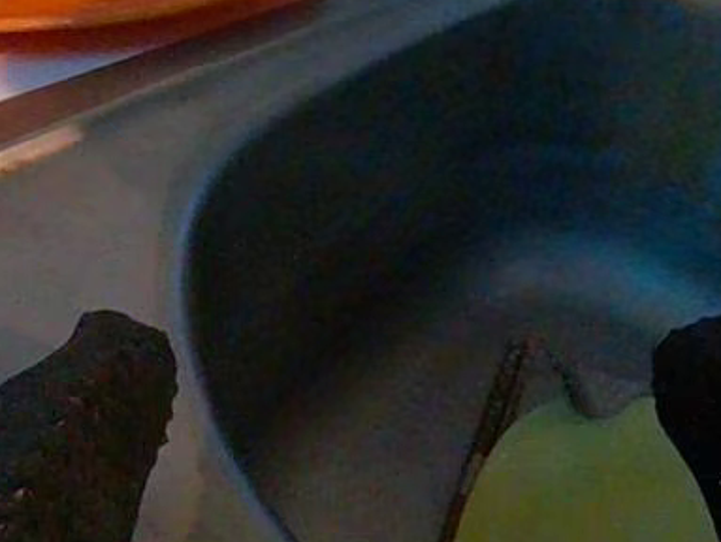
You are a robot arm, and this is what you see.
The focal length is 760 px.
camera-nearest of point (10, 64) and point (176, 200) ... point (176, 200)
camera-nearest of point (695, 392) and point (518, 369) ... point (695, 392)
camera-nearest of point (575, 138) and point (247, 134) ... point (247, 134)
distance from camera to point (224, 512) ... 4 inches
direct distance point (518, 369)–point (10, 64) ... 10 inches
